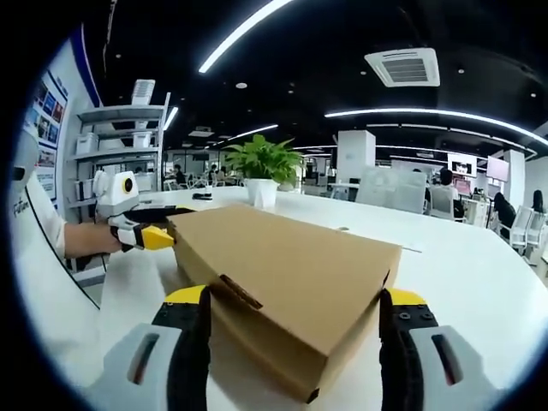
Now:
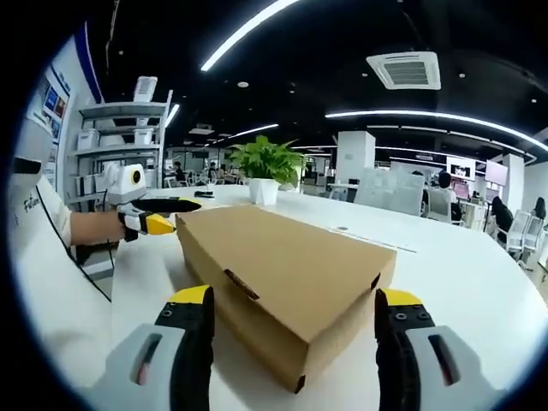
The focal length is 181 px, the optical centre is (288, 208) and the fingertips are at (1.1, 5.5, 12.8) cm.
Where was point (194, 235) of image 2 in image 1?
[187, 239]
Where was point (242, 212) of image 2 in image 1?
[240, 213]
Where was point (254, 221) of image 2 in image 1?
[253, 222]
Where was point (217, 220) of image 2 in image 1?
[213, 222]
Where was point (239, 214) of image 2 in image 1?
[236, 215]
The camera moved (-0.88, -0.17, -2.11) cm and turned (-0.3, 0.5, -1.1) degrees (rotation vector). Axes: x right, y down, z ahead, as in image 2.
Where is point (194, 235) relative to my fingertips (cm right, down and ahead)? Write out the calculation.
Match in image 1: (187, 239)
Lens distortion: too large to triangulate
Depth ≈ 17.5 cm
Right of the camera ≈ -10.2 cm
Down from the camera ≈ 3.0 cm
From the fingertips = (right, down, depth) - fingertips = (-10.2, 3.0, 17.5) - (1.1, 5.5, 12.8) = (-11.3, -2.5, 4.7) cm
Would the fingertips close on that exact spot? no
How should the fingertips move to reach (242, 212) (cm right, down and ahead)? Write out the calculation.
Match in image 1: (240, 213)
Lens distortion: too large to triangulate
Depth ≈ 25.3 cm
Right of the camera ≈ -6.6 cm
Down from the camera ≈ 0.6 cm
From the fingertips = (right, down, depth) - fingertips = (-6.6, 0.6, 25.3) - (1.1, 5.5, 12.8) = (-7.7, -4.9, 12.5) cm
Would the fingertips close on that exact spot? no
